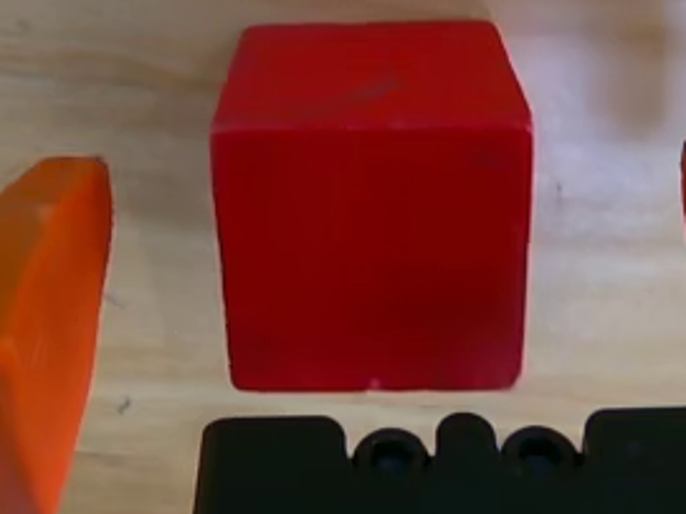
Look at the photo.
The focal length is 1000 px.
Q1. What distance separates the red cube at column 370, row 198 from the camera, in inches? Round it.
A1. 5 in.

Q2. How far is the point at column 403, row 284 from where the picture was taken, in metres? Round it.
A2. 0.13 m.

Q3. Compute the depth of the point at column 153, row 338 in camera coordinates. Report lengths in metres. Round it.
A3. 0.19 m.

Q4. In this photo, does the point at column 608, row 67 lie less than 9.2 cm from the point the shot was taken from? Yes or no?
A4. No.

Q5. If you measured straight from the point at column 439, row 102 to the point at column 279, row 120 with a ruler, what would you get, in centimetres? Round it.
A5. 2 cm.

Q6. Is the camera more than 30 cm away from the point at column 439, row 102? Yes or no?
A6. No.

